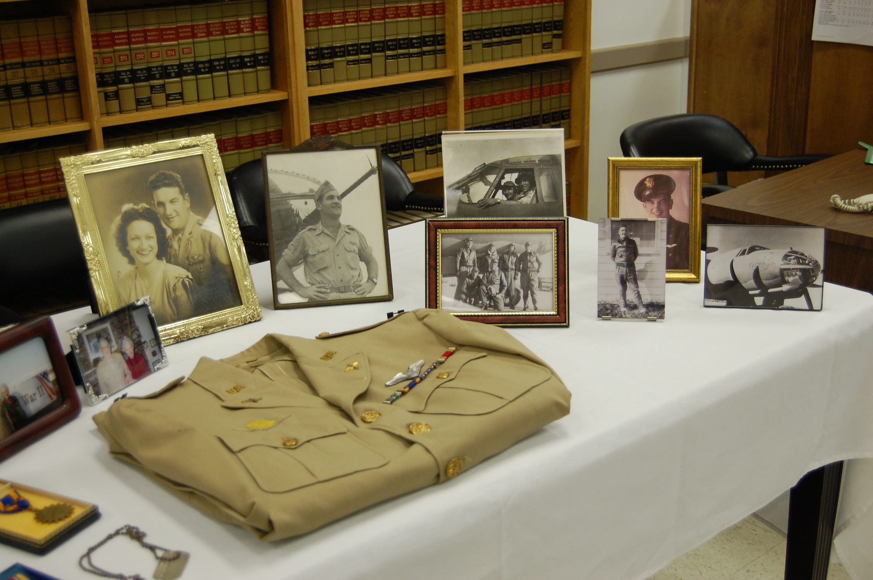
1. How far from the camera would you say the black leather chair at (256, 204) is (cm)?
~285.1 cm
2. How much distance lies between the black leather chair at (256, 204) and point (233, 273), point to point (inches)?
~29.4 in
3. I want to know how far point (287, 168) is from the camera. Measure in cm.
~216.2 cm
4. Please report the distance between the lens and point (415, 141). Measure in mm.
~3628 mm
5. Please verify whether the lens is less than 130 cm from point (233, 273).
no
